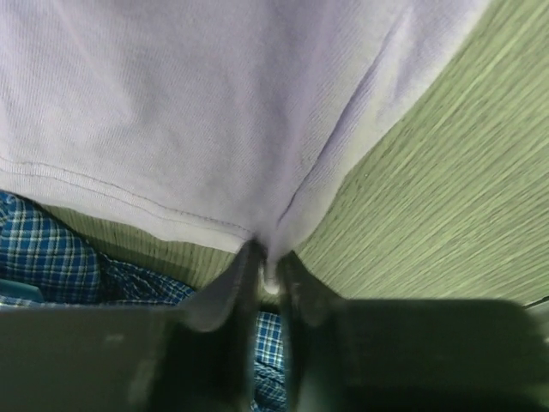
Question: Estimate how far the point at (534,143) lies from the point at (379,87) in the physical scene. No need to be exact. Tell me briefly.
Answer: It comes to 2 inches.

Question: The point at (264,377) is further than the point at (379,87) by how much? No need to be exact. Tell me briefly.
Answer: By about 5 inches.

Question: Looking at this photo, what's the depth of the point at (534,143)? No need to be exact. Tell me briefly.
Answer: Roughly 4 inches from the viewpoint.

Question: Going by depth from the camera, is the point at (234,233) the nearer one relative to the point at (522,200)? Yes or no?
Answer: No

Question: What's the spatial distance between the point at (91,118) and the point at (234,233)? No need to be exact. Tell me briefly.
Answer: Just about 3 inches.

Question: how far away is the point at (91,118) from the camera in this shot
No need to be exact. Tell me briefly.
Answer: It's roughly 4 inches from the lens.

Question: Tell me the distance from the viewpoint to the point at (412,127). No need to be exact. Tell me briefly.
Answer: Maybe 4 inches.

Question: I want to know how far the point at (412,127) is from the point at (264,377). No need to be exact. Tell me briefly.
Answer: Looks like 7 inches.

